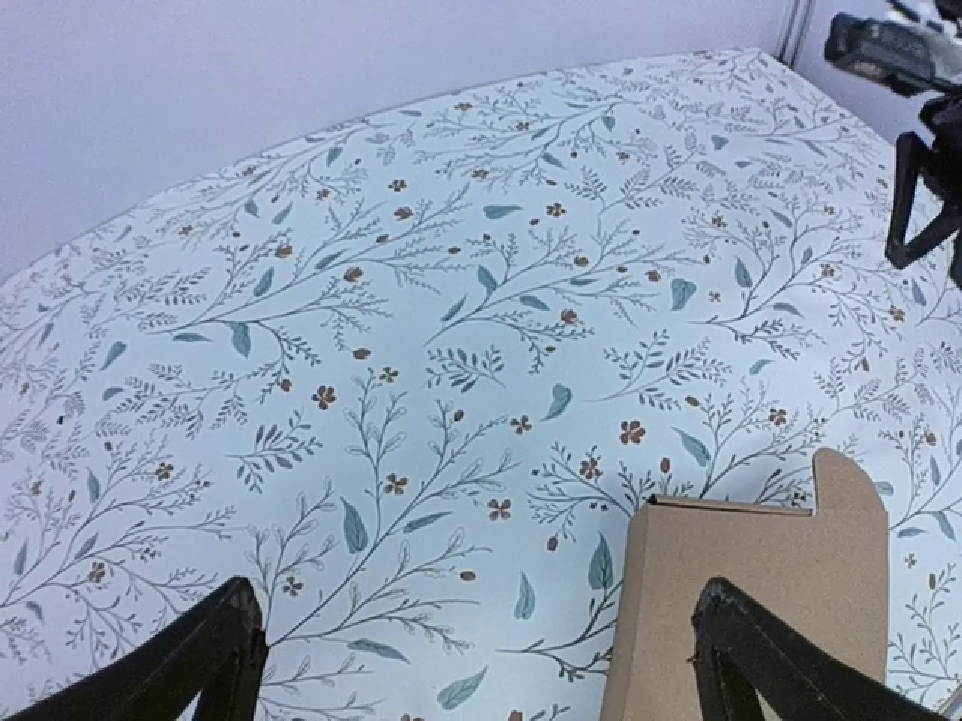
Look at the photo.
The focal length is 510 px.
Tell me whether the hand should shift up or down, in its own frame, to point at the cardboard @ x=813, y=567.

down

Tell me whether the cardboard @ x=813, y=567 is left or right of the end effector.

right

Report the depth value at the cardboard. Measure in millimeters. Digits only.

197

